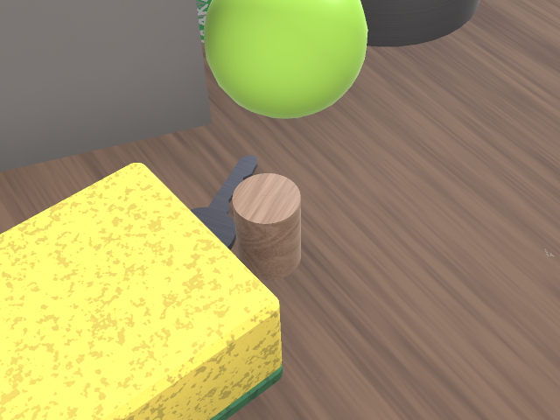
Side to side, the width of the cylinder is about 2 centimetres.
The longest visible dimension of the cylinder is 4 centimetres.
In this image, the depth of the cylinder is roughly 23 centimetres.
